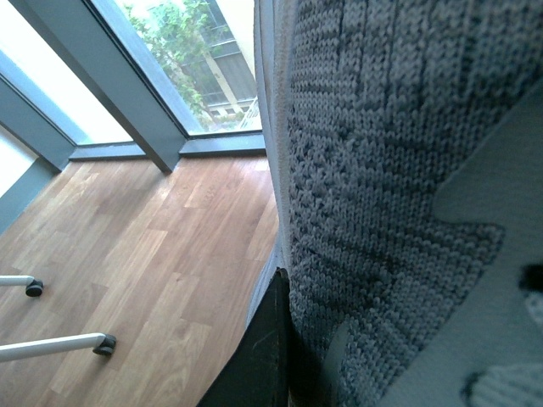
**How far is pixel (150, 390) from me, looking through this camera in cm?**
79.6

**Pixel (280, 72) and pixel (176, 263): which of them is farther from the lens?**
pixel (176, 263)

**what depth is pixel (69, 365) at
Give it in cm.**
94.7

